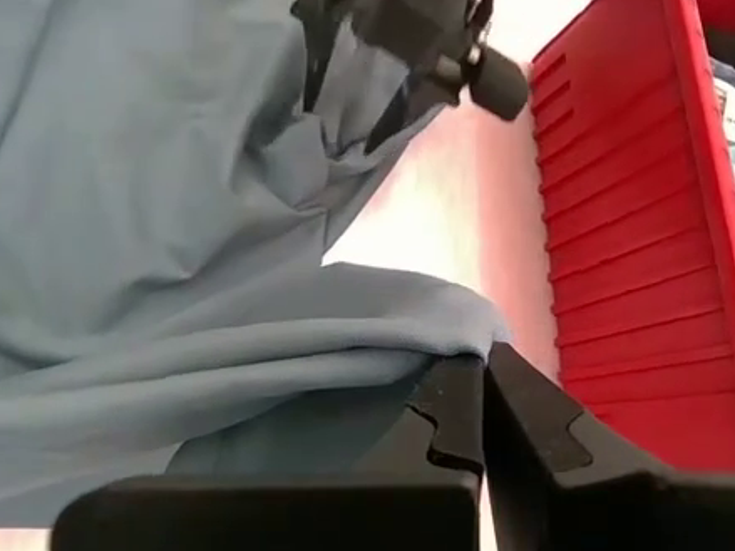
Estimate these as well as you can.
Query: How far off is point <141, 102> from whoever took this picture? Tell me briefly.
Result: Point <141, 102> sits about 35.9 cm away.
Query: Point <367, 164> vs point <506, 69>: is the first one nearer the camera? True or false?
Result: false
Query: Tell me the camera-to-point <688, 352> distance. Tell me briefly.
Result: It's about 34.9 cm away.
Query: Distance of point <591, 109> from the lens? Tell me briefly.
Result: Estimated at 47.1 cm.
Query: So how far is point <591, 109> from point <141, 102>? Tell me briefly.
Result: The distance is about 36.5 cm.
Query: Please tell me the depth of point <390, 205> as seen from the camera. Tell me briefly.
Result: Around 46.5 cm.
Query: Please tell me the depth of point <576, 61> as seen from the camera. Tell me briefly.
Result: Its depth is about 49.4 cm.
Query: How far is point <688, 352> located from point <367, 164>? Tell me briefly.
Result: I get 26.8 cm.
